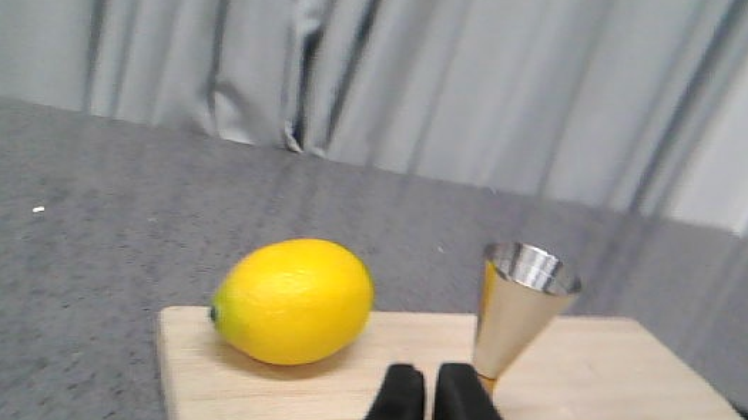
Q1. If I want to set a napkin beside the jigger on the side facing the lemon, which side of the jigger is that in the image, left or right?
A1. Left.

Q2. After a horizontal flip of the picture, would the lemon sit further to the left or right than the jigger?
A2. Right.

